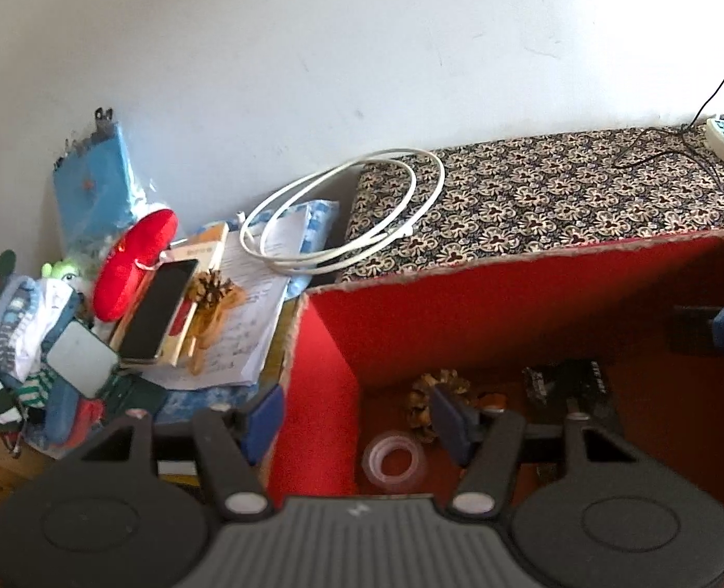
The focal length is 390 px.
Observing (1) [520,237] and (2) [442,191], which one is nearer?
(1) [520,237]

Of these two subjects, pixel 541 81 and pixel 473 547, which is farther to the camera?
pixel 541 81

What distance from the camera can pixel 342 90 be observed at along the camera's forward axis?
1.667 feet

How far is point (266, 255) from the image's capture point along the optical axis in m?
0.459

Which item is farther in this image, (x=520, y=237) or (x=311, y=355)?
(x=520, y=237)

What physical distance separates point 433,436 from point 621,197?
1.176ft

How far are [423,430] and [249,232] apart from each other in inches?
15.99

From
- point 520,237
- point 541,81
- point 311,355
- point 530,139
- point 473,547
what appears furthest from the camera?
point 530,139

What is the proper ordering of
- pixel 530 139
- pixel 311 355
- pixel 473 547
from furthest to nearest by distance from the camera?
pixel 530 139 → pixel 311 355 → pixel 473 547

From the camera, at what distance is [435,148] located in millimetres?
559

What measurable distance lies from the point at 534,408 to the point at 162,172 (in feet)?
2.247

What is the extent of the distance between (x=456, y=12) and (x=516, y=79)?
0.423 feet

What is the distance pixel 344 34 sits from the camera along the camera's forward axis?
44.5 cm

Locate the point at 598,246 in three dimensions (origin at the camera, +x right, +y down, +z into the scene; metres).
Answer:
(0.128, -0.026, 0.181)

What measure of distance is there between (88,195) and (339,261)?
0.521 meters

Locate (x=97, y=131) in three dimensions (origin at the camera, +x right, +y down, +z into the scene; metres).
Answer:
(-0.468, -0.290, 0.524)

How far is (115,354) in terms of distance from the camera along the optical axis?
1.248 ft

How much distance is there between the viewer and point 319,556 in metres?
0.047

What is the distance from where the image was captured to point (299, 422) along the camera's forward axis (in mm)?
188

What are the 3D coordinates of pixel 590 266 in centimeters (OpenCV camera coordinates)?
(12.8, -1.5, 18.9)

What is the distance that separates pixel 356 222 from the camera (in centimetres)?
48.2

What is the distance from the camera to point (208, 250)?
1.710ft

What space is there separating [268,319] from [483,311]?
0.254m
